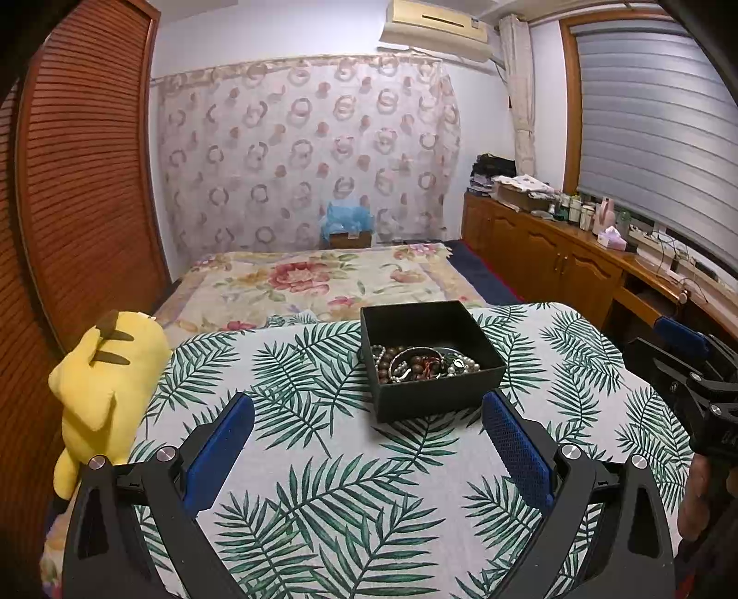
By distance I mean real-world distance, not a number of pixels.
- d(pixel (467, 200), pixel (389, 476)): 2.35 metres.
- camera-nearest of pixel (196, 230) and pixel (567, 156): Pixel (567, 156).
- farther one between pixel (389, 476) and pixel (482, 230): Pixel (482, 230).
- pixel (457, 502) camera range: 0.19 metres.
- distance from camera to pixel (467, 200): 2.13 metres.
- depth at pixel (288, 497): 0.19 metres.
